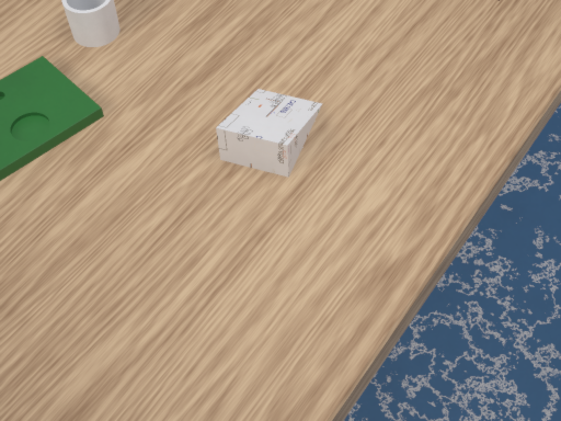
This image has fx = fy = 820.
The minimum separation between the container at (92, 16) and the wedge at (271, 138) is 133 millimeters.
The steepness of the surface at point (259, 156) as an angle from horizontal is 90°.
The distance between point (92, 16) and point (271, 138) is 194 millimeters.
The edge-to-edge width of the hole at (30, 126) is 29 millimeters.
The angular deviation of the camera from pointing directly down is 38°.
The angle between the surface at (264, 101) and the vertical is 66°.
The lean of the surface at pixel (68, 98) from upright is 90°.
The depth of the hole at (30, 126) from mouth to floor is 3 millimeters.
